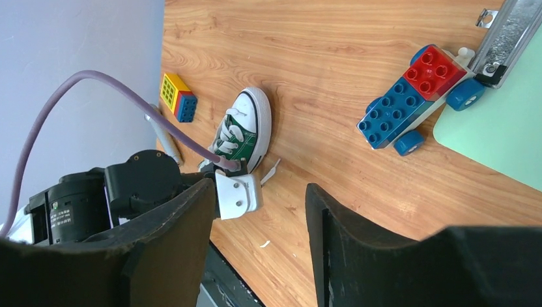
Operator: State how much farther from the camera pixel 279,245 is than pixel 404,217.
A. 0.16m B. 0.28m
Robot: A.
Operator: State how much farther from the camera pixel 101,146 is than pixel 490,79.
A. 0.31m B. 0.60m
Robot: B.
Operator: State how much farther from the camera pixel 241,152 is than pixel 424,106.
A. 0.22m B. 0.35m
Robot: A.
Operator: Say the depth of pixel 70,70.
A. 0.44m B. 0.18m C. 0.28m D. 0.71m
Robot: D.
Operator: Any idea how far pixel 404,217 is from pixel 241,152?
A. 0.08m B. 0.47m C. 0.26m D. 0.14m
Robot: C.
Operator: Can you measure pixel 490,79 to pixel 279,245?
A. 0.35m B. 0.76m
Robot: A.
